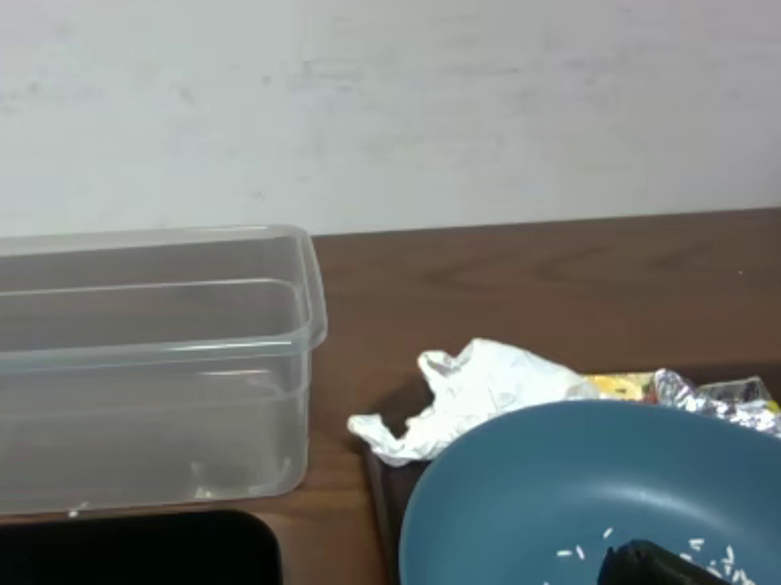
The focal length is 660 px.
**What forward advance puts the fingertips level with the dark-blue bowl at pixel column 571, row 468 in cm?**
18.3

**How far left/right must the TCP travel to sit in line with the dark-blue bowl in cm? Count right as positive.**
13.0

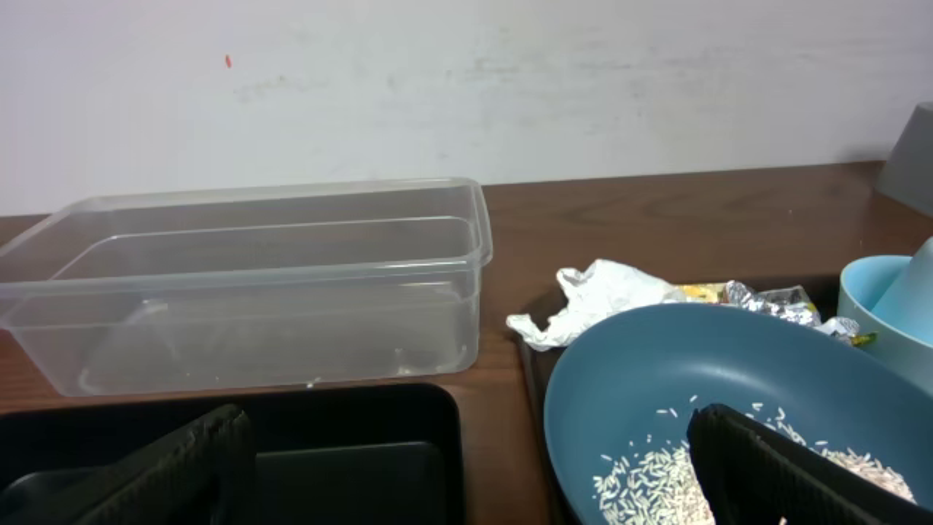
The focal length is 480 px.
**What forward advance puts the fingertips level with the dark-blue bowl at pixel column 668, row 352 in cm?**
18.3

**How far left/right must the TCP travel to sit in line with the dark-blue bowl in cm? Use signs: + is right.**
13.0

